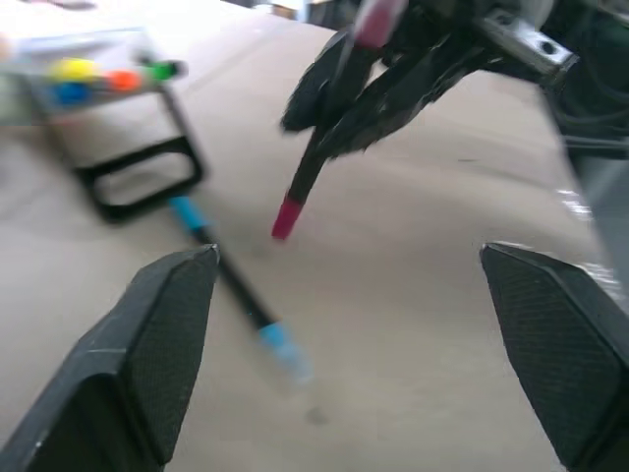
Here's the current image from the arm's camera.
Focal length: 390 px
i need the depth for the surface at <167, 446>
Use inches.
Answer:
About 2.7 in
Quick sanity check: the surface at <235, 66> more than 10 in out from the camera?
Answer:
Yes
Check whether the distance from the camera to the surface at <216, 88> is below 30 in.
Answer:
Yes
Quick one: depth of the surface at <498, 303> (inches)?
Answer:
About 3.6 in
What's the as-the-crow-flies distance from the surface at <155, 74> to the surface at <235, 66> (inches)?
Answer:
About 9.1 in
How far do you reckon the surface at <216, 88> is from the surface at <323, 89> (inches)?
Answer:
About 11.0 in
